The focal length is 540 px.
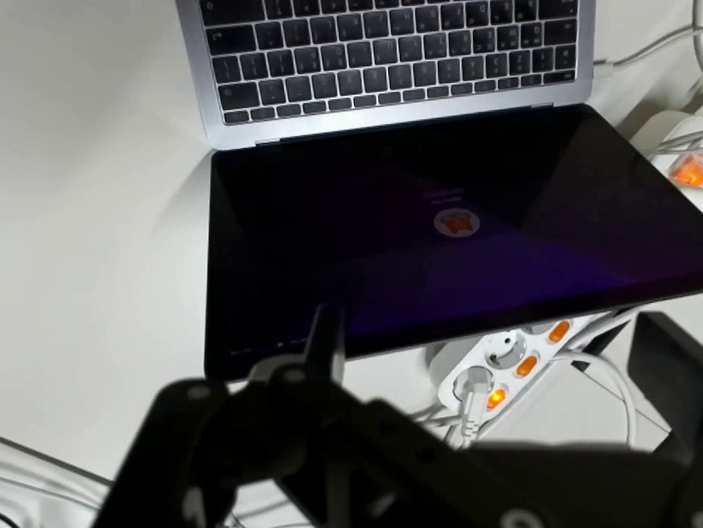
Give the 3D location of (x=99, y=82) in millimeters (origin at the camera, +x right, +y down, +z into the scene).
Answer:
(-172, -124, 382)

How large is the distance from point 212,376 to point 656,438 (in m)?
0.567

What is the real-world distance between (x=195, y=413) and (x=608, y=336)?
51.4 centimetres

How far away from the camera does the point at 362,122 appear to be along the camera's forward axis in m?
0.408

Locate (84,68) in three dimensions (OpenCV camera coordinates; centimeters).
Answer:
(-17.9, -13.2, 37.8)

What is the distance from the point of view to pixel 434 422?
52.5 cm

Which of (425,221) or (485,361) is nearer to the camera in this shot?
(425,221)

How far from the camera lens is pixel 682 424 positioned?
128 mm

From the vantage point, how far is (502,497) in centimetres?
7.2

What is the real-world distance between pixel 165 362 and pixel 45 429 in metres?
0.118

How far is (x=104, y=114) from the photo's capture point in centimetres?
39.0

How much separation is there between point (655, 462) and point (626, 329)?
492 mm

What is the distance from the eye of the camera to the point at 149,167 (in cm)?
40.7

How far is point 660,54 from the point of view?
42.5 centimetres

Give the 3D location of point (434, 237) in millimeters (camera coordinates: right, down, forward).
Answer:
(51, -16, 323)

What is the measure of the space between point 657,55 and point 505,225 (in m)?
0.236

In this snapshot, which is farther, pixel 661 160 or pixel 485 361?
pixel 485 361

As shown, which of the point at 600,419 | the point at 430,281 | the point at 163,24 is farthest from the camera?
the point at 600,419

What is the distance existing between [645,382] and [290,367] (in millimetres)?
102

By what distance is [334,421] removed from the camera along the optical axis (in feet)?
0.308

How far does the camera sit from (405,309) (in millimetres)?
283

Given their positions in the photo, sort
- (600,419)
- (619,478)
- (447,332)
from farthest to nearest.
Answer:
(600,419) → (447,332) → (619,478)

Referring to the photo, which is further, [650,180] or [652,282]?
[650,180]
